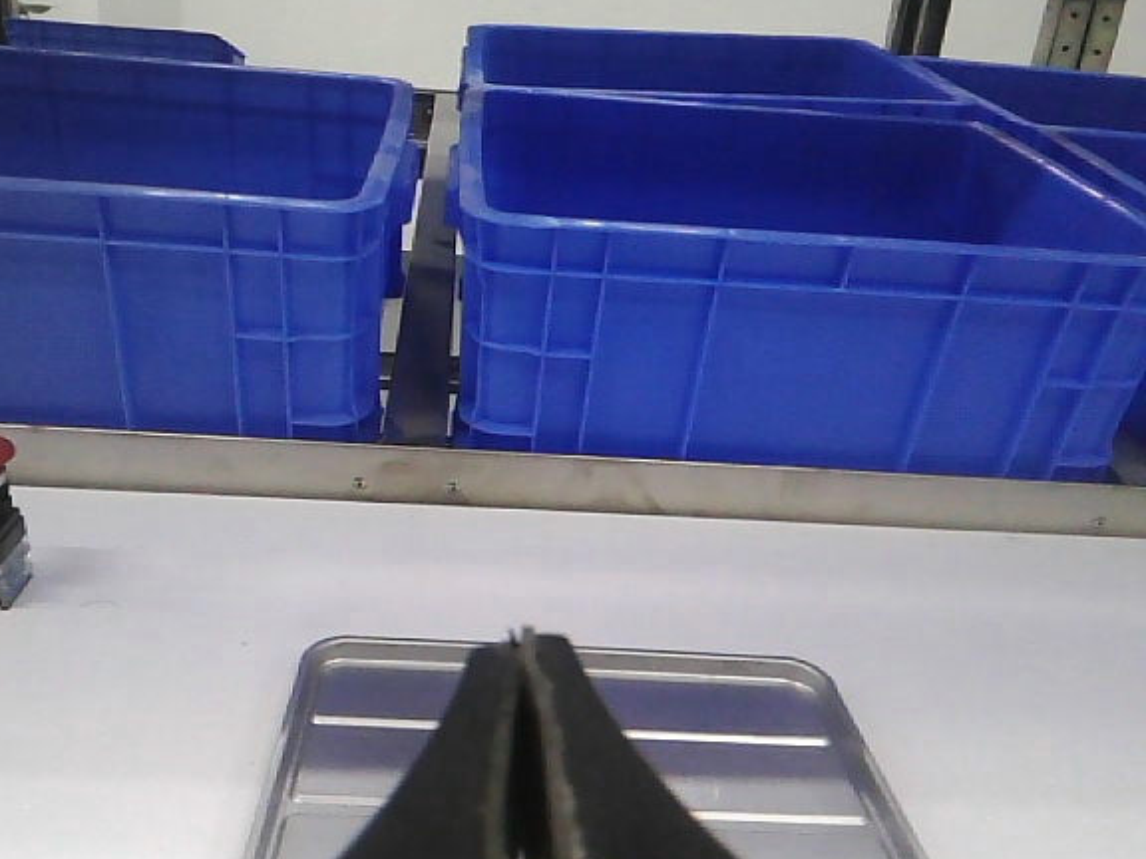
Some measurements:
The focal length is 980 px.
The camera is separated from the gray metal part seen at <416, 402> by 62.8 cm.
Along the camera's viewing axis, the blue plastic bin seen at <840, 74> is 109.1 cm out.
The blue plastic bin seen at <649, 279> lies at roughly 53.8 cm from the camera.
